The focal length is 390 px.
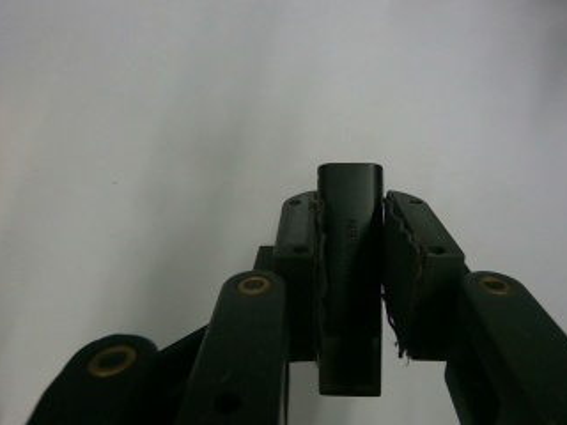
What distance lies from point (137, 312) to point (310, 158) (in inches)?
3.70

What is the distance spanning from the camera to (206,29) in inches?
7.59

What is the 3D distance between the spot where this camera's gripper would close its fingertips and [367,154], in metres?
0.064

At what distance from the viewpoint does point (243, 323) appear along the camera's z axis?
0.062m

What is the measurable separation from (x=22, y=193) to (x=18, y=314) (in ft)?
0.170

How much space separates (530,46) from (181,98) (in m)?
0.165

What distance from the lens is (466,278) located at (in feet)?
0.226

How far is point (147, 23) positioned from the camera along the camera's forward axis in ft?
0.648

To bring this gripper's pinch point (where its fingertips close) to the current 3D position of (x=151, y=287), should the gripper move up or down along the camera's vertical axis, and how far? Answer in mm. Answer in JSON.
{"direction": "down", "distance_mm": 22}

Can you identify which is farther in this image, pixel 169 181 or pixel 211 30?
pixel 211 30

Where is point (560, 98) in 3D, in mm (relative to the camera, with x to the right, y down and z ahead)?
(125, -51, 162)

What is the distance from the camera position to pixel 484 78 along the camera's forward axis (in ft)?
0.554

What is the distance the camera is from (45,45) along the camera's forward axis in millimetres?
200

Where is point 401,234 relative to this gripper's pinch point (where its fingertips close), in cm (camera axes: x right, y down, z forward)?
(0.6, -0.3, -3.2)

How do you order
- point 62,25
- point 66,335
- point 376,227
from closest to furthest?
1. point 376,227
2. point 66,335
3. point 62,25

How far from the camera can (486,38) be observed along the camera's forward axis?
17.5 cm

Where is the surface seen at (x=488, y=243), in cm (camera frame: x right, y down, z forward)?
(8.2, 1.2, 14.8)

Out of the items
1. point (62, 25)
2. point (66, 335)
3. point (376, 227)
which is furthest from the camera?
point (62, 25)

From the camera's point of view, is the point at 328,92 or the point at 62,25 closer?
the point at 328,92

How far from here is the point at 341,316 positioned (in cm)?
8.6

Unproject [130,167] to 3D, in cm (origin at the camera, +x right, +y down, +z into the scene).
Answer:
(-6.7, -2.0, 17.5)

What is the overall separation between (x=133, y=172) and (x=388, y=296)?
5.15 inches

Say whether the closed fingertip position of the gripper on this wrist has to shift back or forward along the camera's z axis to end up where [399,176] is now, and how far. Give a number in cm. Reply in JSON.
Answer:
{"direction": "forward", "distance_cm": 4.8}

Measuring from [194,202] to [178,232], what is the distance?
0.047ft

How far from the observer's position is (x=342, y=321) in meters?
0.086

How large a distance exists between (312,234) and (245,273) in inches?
0.64

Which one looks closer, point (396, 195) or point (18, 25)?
point (396, 195)
